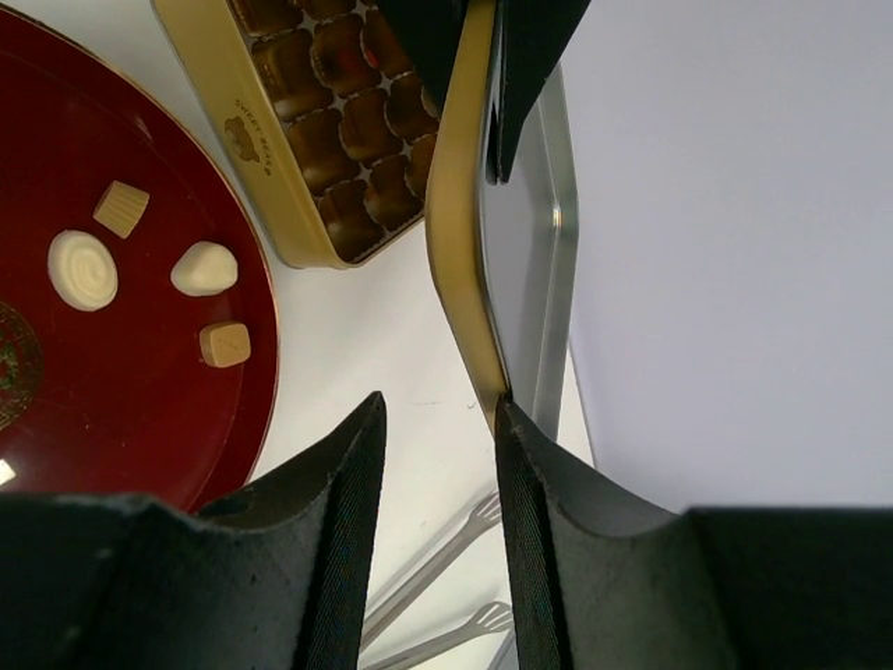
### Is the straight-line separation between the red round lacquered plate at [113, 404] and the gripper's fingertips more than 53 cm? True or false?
False

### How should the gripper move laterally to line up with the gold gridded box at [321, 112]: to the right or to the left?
Left

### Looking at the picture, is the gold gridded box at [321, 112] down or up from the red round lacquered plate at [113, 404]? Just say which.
Up

